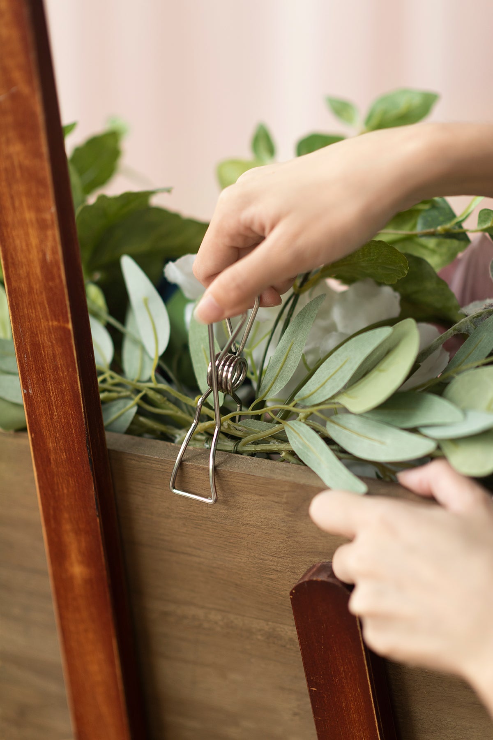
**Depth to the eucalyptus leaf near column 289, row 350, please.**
417 millimeters.

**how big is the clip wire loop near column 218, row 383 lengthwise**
120 millimeters.

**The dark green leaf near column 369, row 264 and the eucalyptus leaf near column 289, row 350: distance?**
69 millimeters.

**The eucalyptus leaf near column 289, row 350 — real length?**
66 millimeters.

